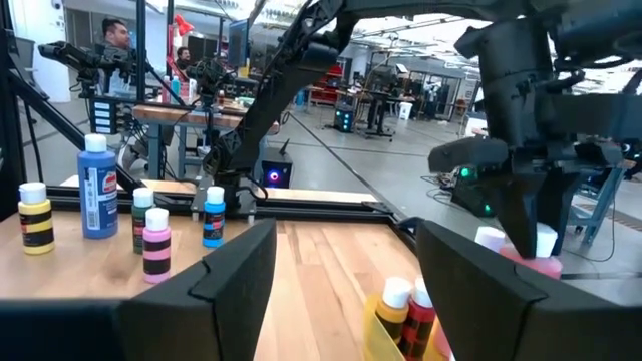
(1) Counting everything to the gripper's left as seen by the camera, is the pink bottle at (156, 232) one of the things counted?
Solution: yes
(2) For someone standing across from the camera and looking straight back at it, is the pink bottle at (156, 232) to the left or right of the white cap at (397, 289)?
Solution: right
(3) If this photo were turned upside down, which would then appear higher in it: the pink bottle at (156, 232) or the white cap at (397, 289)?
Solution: the white cap
